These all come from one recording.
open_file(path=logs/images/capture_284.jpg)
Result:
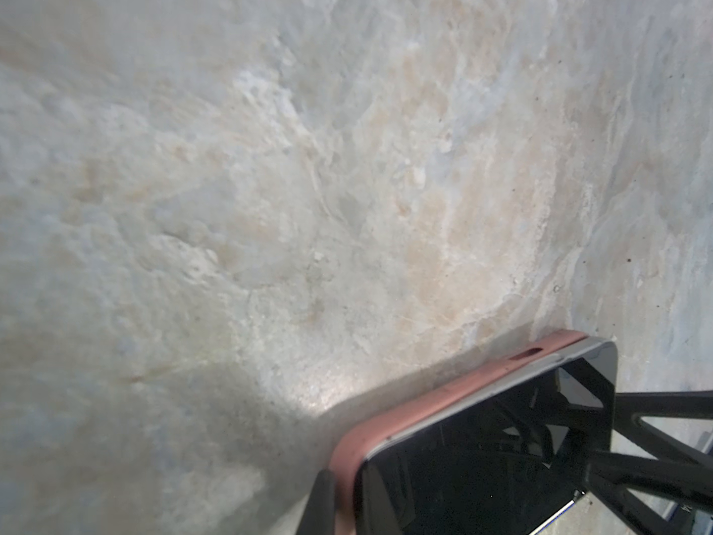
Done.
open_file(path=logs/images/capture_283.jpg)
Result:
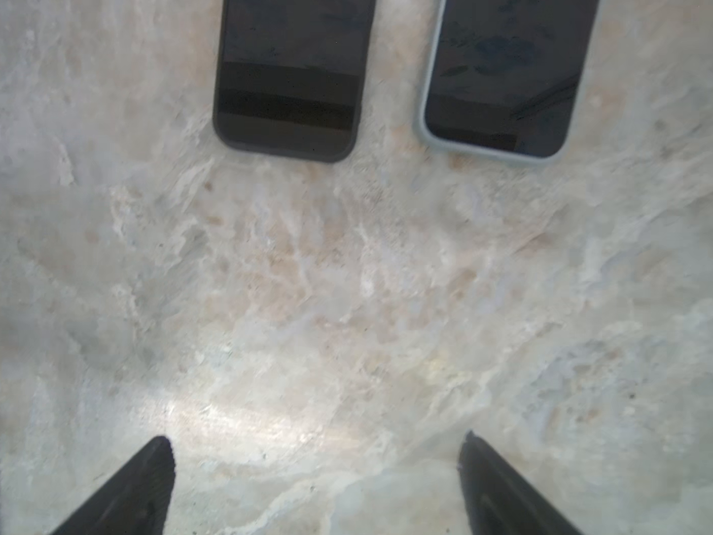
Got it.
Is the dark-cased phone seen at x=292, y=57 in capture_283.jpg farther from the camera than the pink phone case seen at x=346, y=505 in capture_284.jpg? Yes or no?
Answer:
Yes.
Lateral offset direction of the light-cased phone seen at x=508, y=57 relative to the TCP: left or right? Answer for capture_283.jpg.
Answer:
Right.
